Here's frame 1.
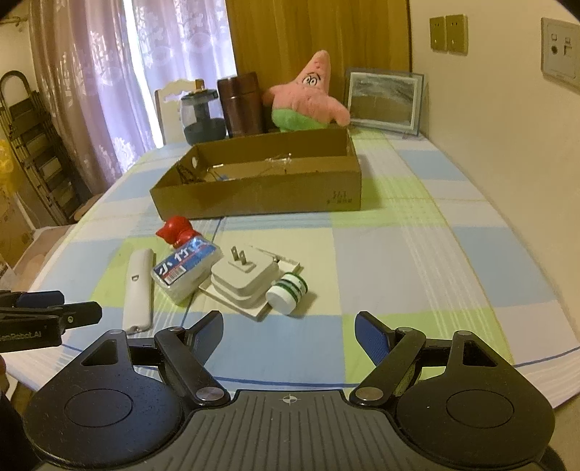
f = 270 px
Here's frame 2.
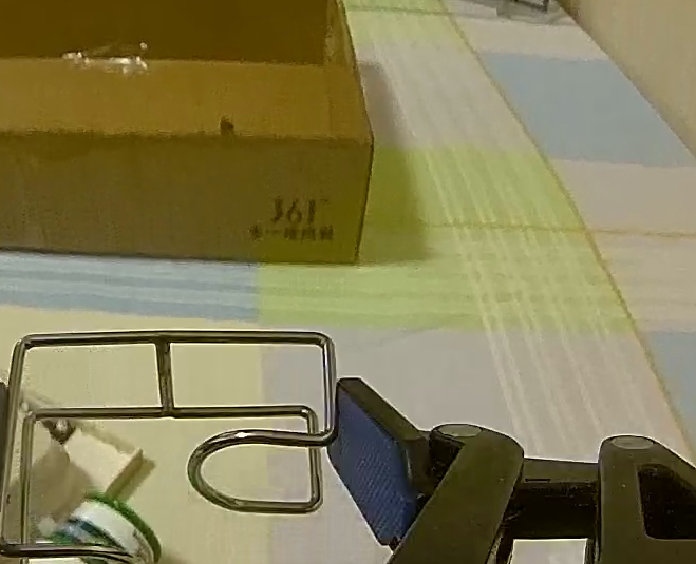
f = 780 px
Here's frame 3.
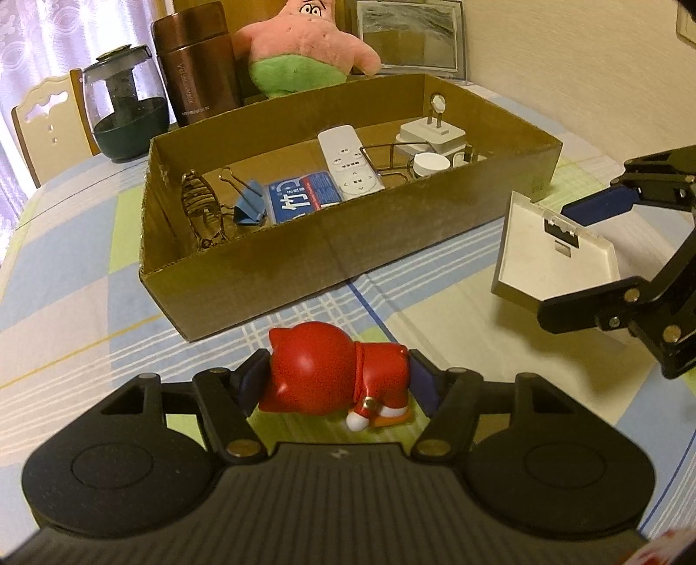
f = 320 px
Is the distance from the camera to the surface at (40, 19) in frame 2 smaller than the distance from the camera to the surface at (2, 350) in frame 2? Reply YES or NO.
NO
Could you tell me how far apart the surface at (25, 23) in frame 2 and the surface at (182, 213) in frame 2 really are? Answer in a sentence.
The distance from the surface at (25, 23) in frame 2 to the surface at (182, 213) in frame 2 is 244mm.
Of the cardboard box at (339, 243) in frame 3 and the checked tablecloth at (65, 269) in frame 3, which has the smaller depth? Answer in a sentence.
The cardboard box at (339, 243) in frame 3 and the checked tablecloth at (65, 269) in frame 3 differ in depth, and the closer of them is the cardboard box.
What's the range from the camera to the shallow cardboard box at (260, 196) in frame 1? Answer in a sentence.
The shallow cardboard box at (260, 196) in frame 1 sits 389mm from the camera.
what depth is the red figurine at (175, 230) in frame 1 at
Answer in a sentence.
The photo places the red figurine at (175, 230) in frame 1 at a depth of 357mm.
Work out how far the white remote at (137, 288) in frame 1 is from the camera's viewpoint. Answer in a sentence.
The white remote at (137, 288) in frame 1 lies at roughly 306mm from the camera.
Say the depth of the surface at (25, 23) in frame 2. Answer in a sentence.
The camera is separated from the surface at (25, 23) in frame 2 by 476mm.
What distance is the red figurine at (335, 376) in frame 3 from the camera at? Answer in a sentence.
From the lens, the red figurine at (335, 376) in frame 3 is about 128mm away.
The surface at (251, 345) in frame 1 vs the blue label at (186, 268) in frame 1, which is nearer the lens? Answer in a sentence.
Of the surface at (251, 345) in frame 1 and the blue label at (186, 268) in frame 1, the lower depth value goes to the surface at (251, 345) in frame 1.
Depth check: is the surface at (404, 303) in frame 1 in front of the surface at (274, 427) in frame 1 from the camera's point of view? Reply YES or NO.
NO
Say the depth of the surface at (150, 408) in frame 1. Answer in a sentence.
Seen from the camera, the surface at (150, 408) in frame 1 lies at a depth of 47mm.
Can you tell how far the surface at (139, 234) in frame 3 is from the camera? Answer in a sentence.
The surface at (139, 234) in frame 3 sits 263mm from the camera.
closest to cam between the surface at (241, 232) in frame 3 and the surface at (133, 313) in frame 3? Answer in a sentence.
Out of the surface at (241, 232) in frame 3 and the surface at (133, 313) in frame 3, closest to the camera is the surface at (133, 313) in frame 3.
